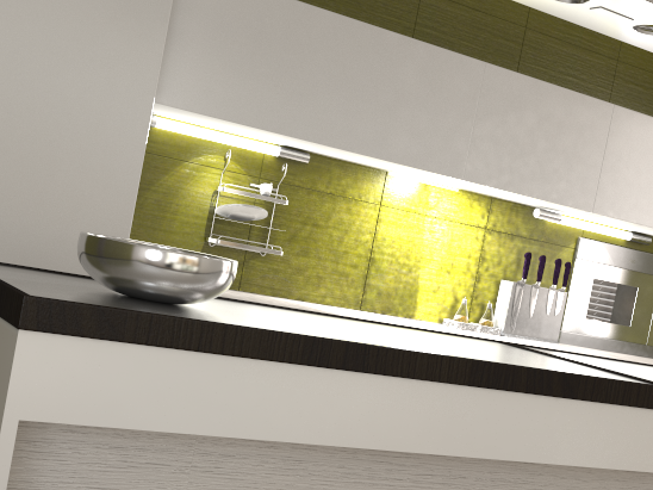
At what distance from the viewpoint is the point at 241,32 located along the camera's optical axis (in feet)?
11.0

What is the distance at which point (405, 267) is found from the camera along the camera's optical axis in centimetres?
415

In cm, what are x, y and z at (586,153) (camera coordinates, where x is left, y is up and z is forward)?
(-101, 35, 411)

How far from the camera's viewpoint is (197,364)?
70.2 inches

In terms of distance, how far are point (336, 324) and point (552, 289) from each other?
215 centimetres

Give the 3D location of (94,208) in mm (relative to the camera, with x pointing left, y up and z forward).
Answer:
(665, 105, 3052)

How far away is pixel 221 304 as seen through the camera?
90.9 inches

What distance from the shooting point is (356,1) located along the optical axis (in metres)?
3.94

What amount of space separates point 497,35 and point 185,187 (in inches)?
57.4

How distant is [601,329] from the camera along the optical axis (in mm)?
4665

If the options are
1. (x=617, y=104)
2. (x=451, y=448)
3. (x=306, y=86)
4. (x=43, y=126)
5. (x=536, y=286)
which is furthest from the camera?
(x=617, y=104)

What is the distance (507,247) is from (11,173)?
218cm

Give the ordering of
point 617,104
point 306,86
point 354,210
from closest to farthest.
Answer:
point 306,86, point 354,210, point 617,104

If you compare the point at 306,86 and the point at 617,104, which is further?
the point at 617,104

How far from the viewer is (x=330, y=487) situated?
2.17m

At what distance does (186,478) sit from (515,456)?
67 cm

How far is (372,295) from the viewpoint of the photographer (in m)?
4.09

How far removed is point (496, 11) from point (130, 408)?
116 inches

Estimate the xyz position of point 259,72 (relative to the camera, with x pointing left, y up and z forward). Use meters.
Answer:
(0.21, 0.55, 3.41)

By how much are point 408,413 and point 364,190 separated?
2.09 meters

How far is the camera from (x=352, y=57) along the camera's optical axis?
357cm

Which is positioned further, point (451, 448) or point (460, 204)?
point (460, 204)

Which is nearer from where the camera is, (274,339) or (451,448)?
(274,339)
